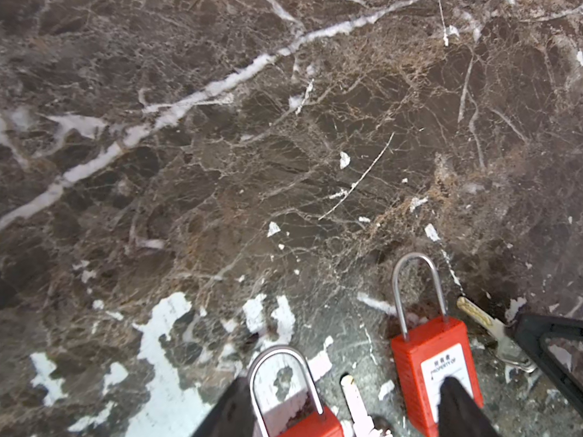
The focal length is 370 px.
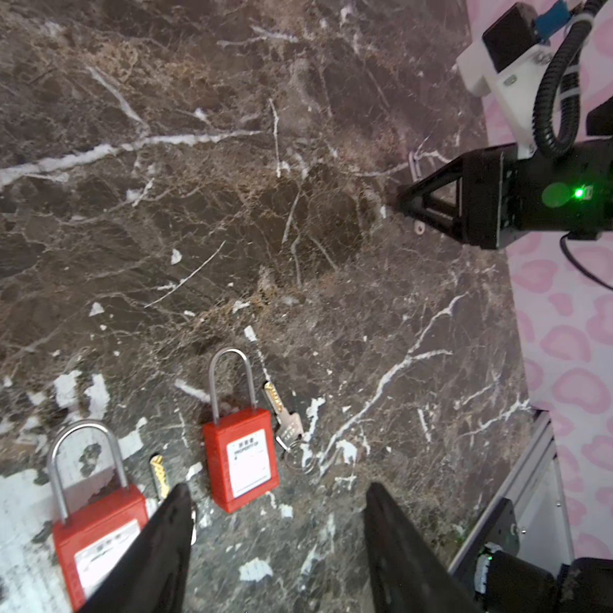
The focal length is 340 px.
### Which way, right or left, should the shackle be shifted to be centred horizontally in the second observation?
Right.

